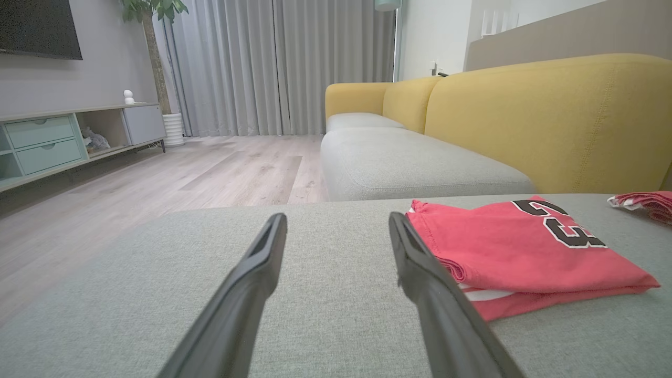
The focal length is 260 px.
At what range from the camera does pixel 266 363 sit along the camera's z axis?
18.6 centimetres

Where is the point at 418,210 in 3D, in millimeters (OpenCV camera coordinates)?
(113, 15, 352)

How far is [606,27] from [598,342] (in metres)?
1.170

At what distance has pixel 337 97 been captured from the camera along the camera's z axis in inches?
109.68

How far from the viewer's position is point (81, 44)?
197.7 cm

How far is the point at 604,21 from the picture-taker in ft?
2.656

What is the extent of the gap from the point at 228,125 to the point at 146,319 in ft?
12.629

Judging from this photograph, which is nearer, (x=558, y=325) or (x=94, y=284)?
(x=558, y=325)

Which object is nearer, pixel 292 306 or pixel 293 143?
pixel 292 306

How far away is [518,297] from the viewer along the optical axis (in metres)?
0.216

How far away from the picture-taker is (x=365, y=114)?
99.18 inches

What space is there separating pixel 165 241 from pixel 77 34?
282.5 cm

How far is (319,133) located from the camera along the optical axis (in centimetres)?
372.1

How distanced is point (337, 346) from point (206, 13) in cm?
416.1

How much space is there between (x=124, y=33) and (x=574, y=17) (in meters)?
3.560

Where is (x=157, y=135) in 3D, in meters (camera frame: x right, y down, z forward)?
(-1.775, -0.643, 2.501)

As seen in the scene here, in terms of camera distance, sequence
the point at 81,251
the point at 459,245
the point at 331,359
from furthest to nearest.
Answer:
the point at 81,251 → the point at 459,245 → the point at 331,359

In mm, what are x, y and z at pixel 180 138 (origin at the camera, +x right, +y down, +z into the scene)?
(-1819, -720, 2961)

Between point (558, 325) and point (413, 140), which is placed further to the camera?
point (413, 140)

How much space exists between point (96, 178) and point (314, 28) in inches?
114.56

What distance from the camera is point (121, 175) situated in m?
1.897

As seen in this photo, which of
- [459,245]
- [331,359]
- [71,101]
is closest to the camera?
[331,359]

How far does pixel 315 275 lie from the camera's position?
26.9 cm
